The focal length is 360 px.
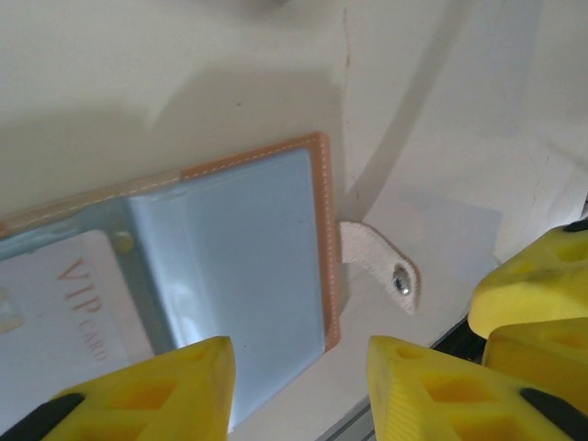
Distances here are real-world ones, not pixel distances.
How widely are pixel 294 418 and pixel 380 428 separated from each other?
0.369ft

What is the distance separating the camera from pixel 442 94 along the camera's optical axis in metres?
0.183

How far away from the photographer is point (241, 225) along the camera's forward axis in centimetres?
11.4

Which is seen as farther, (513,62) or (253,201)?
(513,62)

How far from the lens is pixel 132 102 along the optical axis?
9.4cm

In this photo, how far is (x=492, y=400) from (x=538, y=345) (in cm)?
1.8

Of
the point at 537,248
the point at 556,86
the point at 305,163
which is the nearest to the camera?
the point at 537,248

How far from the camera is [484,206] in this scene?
256 millimetres

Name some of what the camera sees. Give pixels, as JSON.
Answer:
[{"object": "clear pocket", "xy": [230, 248]}]

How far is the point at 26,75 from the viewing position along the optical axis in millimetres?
79

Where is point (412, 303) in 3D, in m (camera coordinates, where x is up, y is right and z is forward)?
(-0.029, 0.040, 0.124)

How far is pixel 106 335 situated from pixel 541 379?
10.1cm

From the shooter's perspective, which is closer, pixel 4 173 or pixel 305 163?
pixel 4 173

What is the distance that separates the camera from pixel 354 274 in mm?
176

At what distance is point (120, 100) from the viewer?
92 mm

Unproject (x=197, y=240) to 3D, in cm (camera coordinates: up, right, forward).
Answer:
(-0.6, -2.8, 10.5)

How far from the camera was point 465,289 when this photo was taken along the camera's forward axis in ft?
0.907

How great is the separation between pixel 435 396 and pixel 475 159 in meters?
0.191
